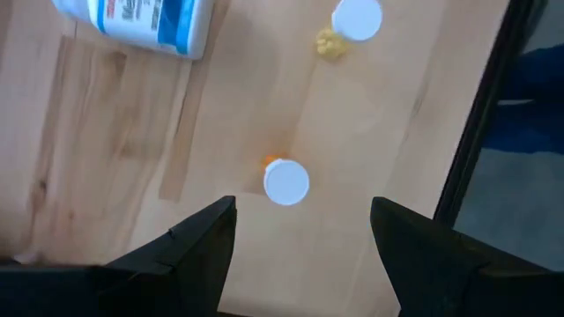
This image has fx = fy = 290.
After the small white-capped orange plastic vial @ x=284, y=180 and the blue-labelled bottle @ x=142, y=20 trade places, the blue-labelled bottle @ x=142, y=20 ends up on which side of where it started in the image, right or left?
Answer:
Right
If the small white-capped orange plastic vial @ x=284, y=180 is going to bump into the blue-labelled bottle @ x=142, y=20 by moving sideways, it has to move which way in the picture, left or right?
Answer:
Left
